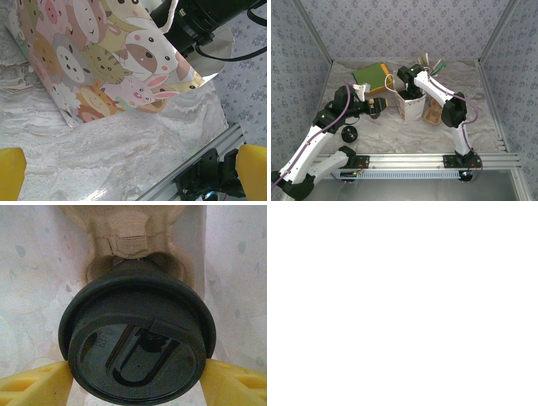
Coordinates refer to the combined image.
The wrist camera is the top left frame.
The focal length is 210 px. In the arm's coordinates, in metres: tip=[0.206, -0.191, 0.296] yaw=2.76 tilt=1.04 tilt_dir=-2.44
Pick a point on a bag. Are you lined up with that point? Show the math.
Bag: pixel (97, 40)
Spot straight below the gripper: (5, 166)
Offset right in the picture ≈ 0.023 m
Offset up in the picture ≈ 0.113 m
Picture right, in the arm's axes = (cos(yaw), sin(yaw)) = (cos(2.76), sin(2.76)) = (-0.928, 0.372)
Picture up, in the arm's axes = (-sin(yaw), cos(yaw)) = (-0.372, -0.928)
Move = offset right × picture right + offset up × picture up = 0.023 × (-0.928, 0.372) + 0.113 × (-0.372, -0.928) = (-0.063, -0.096) m
Target = tip + move = (0.206, -0.191) + (-0.063, -0.096) = (0.143, -0.287) m
Length of the move = √((-0.063)² + (-0.096)²) = 0.115 m
Lined up (within 0.02 m)? 0.115 ≥ 0.02, so no
